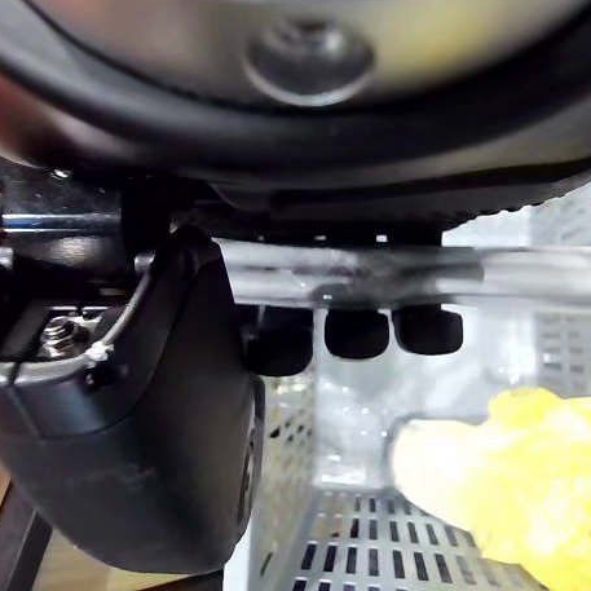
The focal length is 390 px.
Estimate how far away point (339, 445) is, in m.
0.333
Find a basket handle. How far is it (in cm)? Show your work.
Pixel: (529, 274)
Endpoints: (450, 302), (451, 247)
Size in the image = √((451 - 450)² + (302 - 247)²) = 55 px
Physical size ≈ 1.4 cm
Depth = focal length · physical size / size in the image = 390 · 1.4 / 55 = 9.9 cm
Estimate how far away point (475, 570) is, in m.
0.230
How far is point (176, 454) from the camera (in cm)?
6.6
